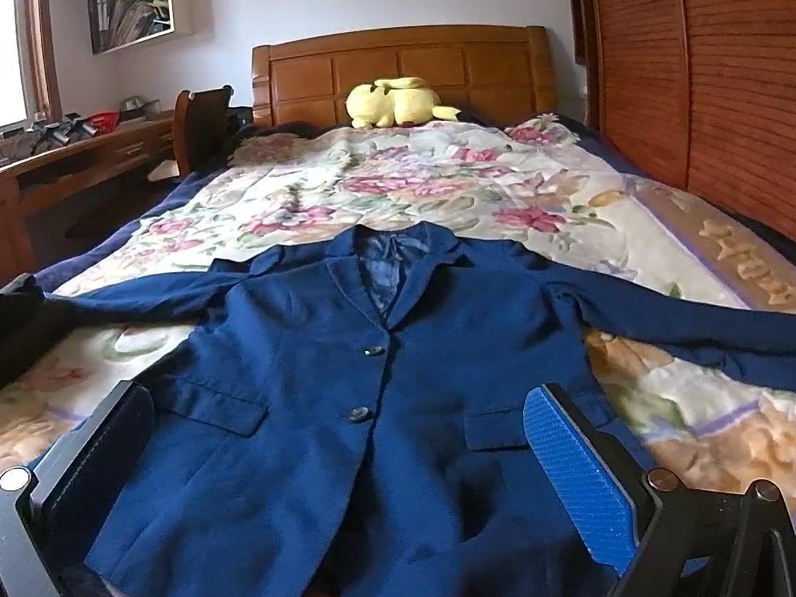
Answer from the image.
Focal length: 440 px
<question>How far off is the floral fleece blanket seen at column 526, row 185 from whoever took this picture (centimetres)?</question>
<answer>~98.3cm</answer>
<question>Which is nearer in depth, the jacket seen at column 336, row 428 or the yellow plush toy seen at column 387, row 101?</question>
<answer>The jacket</answer>
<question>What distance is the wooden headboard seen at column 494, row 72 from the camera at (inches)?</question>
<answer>~70.2in</answer>
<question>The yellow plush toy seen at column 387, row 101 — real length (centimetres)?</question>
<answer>~37.7cm</answer>
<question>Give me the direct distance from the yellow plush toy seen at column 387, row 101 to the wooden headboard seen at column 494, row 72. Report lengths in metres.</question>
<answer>~0.559m</answer>
